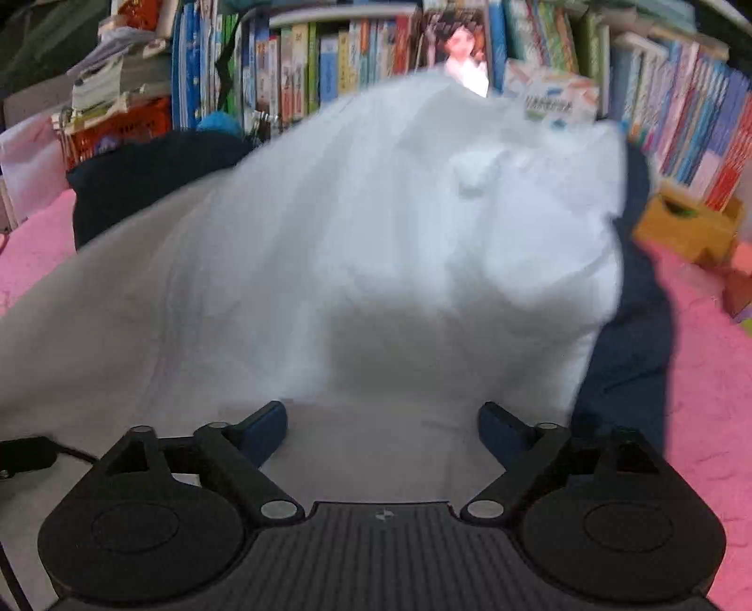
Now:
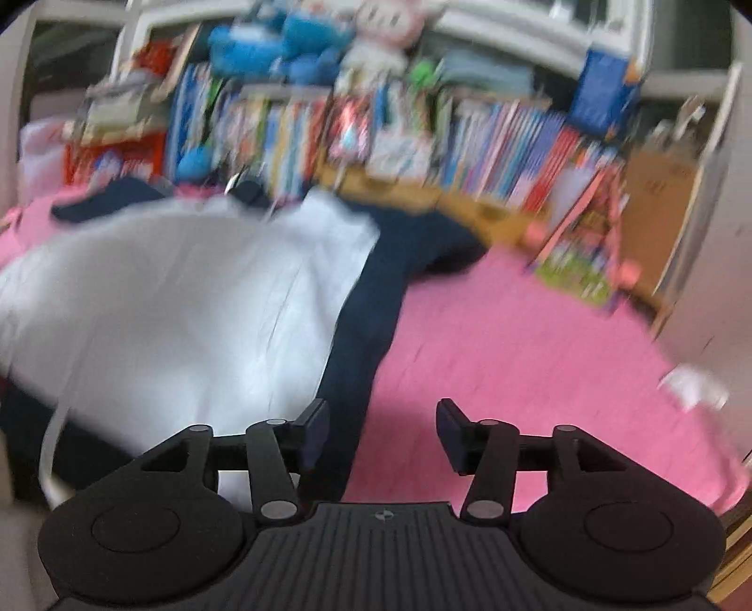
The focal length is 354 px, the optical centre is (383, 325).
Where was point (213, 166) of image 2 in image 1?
[244, 136]
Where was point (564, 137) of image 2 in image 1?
[750, 106]
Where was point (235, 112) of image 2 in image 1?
[265, 52]
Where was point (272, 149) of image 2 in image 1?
[334, 100]
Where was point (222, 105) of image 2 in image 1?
[244, 47]
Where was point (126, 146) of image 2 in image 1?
[123, 128]
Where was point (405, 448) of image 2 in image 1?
out of view
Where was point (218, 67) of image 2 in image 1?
[230, 0]
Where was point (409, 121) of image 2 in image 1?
[545, 55]
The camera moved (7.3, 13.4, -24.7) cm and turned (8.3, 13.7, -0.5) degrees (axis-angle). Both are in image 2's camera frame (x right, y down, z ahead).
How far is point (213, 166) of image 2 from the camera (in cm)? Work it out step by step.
In image 1: (244, 136)
Lens distortion: too large to triangulate
Estimated depth ≈ 63.3 cm
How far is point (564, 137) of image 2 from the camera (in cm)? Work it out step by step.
In image 1: (750, 106)
Lens distortion: too large to triangulate
Estimated depth ≈ 59.8 cm
